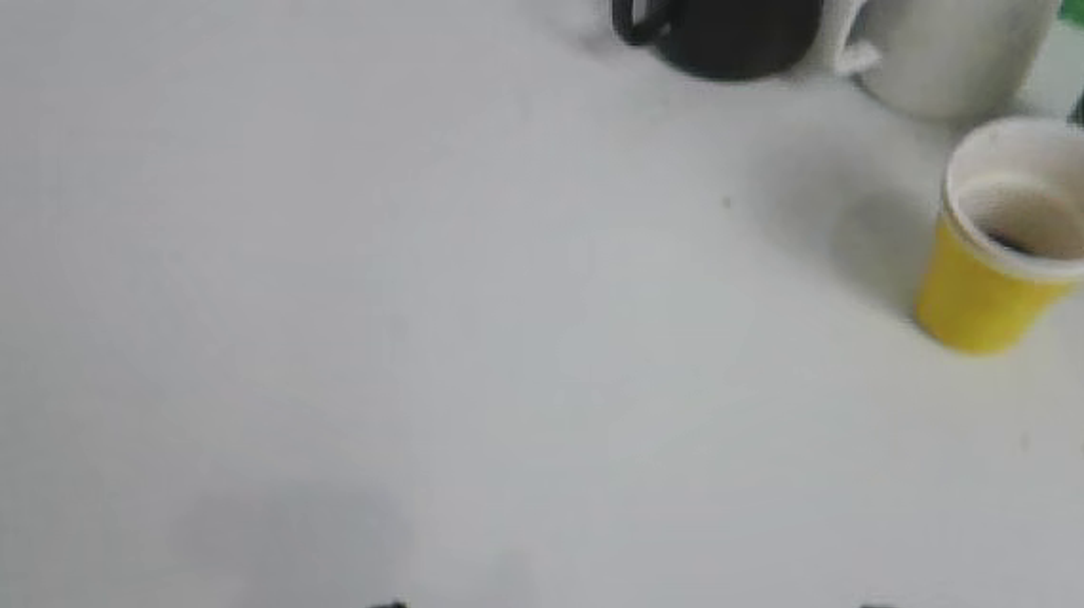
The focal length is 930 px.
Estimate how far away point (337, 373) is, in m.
0.409
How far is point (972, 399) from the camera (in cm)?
40.1
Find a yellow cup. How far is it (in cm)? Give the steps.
Position in the image: (1046, 209)
Opposite edges: (1015, 340), (1061, 123)
Apparent size = sqrt((1061 - 1015)^2 + (340 - 123)^2) = 222 px
Real size ≈ 8.6 cm
Distance = focal length * real size / apparent size = 930 * 8.6 / 222 = 36.0 cm
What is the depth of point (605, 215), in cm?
44.7
